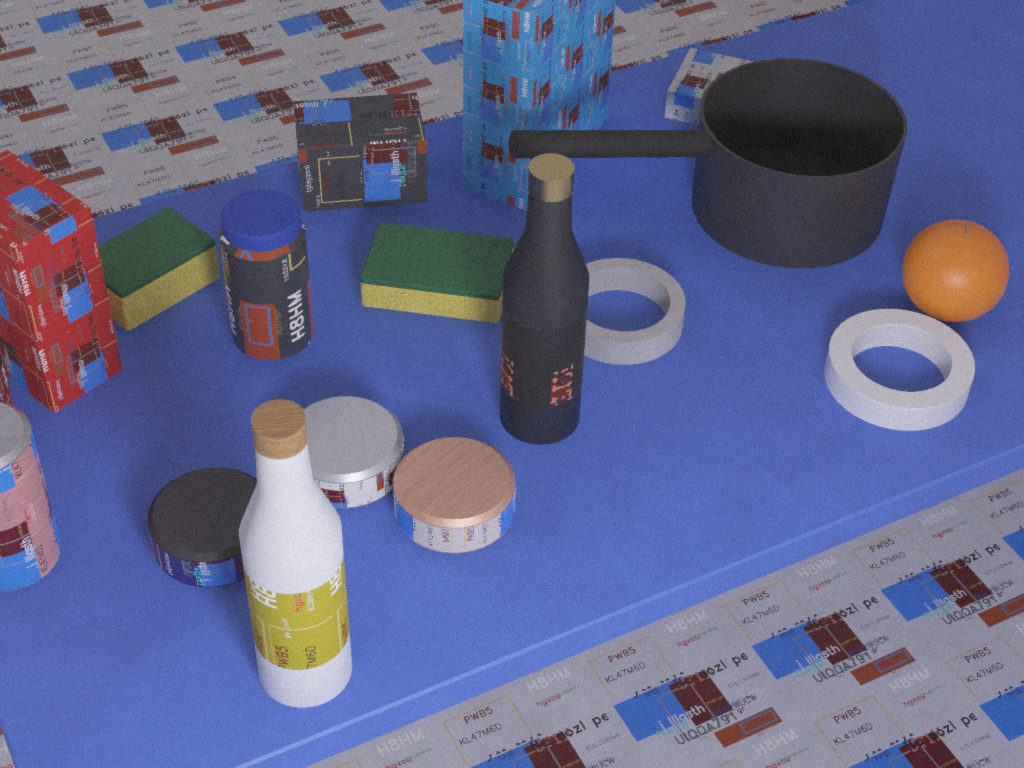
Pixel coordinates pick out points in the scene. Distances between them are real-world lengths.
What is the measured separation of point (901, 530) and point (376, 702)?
3.506 ft

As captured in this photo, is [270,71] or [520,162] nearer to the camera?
[520,162]

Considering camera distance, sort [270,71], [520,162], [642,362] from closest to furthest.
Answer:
[642,362] → [520,162] → [270,71]

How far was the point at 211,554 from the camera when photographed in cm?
109.5

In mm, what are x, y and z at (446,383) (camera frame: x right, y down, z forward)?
(-50, 0, 1264)

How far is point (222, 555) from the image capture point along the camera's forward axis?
109.6 centimetres

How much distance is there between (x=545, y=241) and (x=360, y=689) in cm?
31.7

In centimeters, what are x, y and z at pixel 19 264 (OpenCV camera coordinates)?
(-33.6, -8.2, 113.1)

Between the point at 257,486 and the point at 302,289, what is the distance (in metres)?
0.325

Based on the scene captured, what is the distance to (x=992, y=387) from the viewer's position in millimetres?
1274

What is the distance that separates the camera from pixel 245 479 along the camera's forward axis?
1142 millimetres

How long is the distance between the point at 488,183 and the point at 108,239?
32.2cm

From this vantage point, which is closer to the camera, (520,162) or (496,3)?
(496,3)

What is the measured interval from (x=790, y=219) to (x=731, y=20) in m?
1.517

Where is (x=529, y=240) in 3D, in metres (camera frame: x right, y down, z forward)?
(0.012, -0.096, 1.111)

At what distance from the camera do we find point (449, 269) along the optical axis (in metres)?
1.312

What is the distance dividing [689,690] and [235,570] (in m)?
0.815

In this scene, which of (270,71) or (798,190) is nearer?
(798,190)

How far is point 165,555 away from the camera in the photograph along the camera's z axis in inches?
43.47

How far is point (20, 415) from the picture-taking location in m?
1.061

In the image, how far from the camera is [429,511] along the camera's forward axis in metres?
1.125

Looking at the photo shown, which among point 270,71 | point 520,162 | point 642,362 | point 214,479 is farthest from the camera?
point 270,71

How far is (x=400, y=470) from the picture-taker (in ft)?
3.776
